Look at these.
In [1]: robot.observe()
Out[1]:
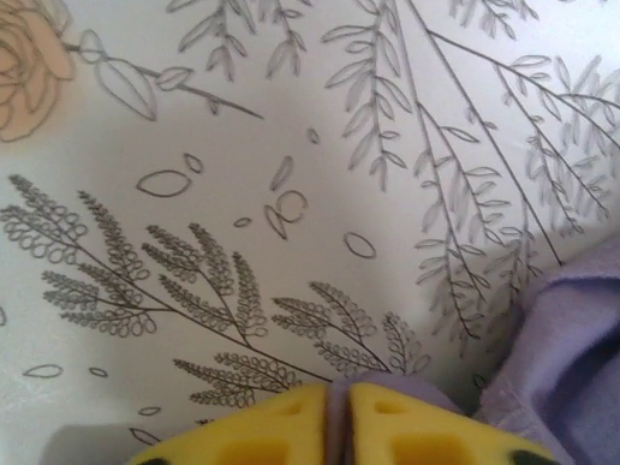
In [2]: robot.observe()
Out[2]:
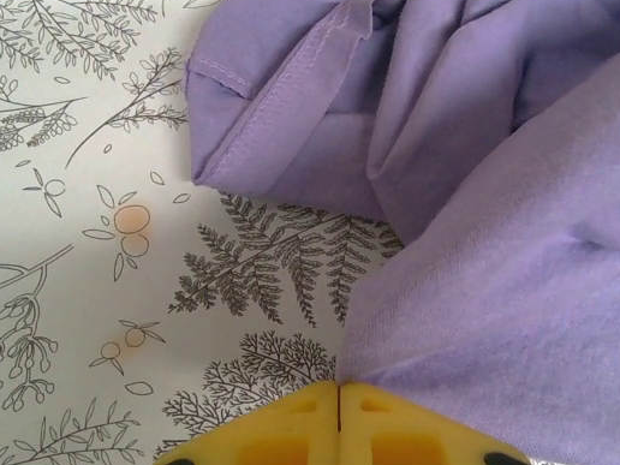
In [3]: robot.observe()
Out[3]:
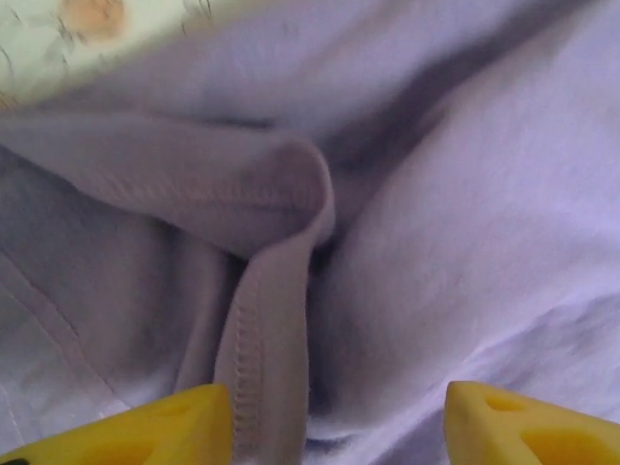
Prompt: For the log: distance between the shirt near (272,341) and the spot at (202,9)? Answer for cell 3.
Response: Straight line: 10.8 cm.

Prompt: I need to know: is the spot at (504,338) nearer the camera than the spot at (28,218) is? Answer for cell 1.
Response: Nope

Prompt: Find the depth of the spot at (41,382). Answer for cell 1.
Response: It's roughly 8.6 cm from the lens.

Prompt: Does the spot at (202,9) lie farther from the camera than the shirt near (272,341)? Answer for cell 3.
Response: Yep

